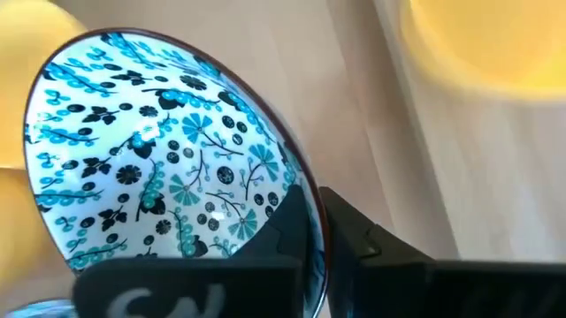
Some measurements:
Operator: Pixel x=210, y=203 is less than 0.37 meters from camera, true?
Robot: yep
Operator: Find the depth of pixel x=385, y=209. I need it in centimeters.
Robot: about 24.9 centimeters
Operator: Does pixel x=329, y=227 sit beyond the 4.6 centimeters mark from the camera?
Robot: yep
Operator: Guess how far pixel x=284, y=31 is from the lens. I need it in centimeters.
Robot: about 28.9 centimeters
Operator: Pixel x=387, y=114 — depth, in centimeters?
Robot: about 26.4 centimeters
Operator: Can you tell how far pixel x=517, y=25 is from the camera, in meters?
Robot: about 0.227 meters
